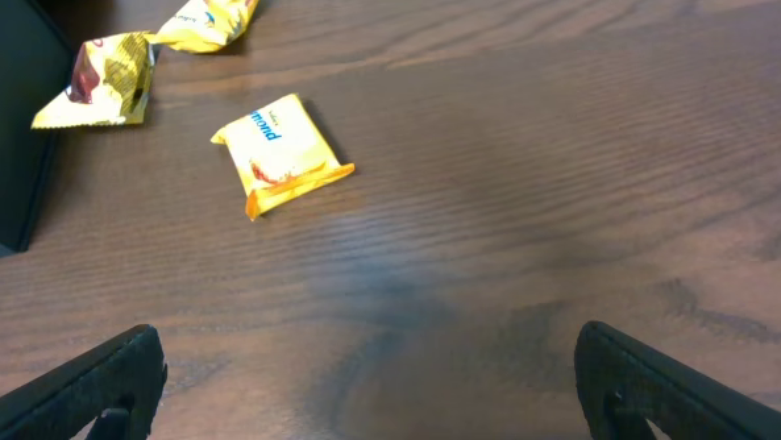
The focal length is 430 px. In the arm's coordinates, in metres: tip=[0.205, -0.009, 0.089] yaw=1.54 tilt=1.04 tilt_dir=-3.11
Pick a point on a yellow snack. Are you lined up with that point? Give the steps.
Yellow snack: pixel (104, 98)
Spot straight below the gripper: (387, 423)
Offset right in the picture ≈ -0.167 m
Offset up in the picture ≈ 0.173 m
Picture right, in the arm's axes = (cos(yaw), sin(yaw)) = (cos(1.54), sin(1.54)) = (0.031, 1.000)
Picture up, in the arm's axes = (-sin(yaw), cos(yaw)) = (-1.000, 0.031)
Move = offset right * picture right + offset up * picture up = -0.167 * (0.031, 1.000) + 0.173 * (-1.000, 0.031) = (-0.178, -0.162) m
Goal = tip + move = (0.205, -0.009) + (-0.178, -0.162) = (0.027, -0.171) m
Distance to move = sqrt((-0.178)^2 + (-0.162)^2) = 0.241 m
Lined up (within 0.02 m)? 0.241 >= 0.02, so no
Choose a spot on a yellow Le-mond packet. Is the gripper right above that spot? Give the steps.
Yellow Le-mond packet: pixel (282, 156)
Spot straight below the gripper: (387, 423)
Offset right in the picture ≈ -0.052 m
Offset up in the picture ≈ 0.124 m
Picture right, in the arm's axes = (cos(yaw), sin(yaw)) = (cos(1.54), sin(1.54)) = (0.031, 1.000)
Picture up, in the arm's axes = (-sin(yaw), cos(yaw)) = (-1.000, 0.031)
Move = offset right * picture right + offset up * picture up = -0.052 * (0.031, 1.000) + 0.124 * (-1.000, 0.031) = (-0.126, -0.048) m
Goal = tip + move = (0.205, -0.009) + (-0.126, -0.048) = (0.079, -0.057) m
Distance to move = sqrt((-0.126)^2 + (-0.048)^2) = 0.135 m
Lined up (within 0.02 m)? 0.135 >= 0.02, so no
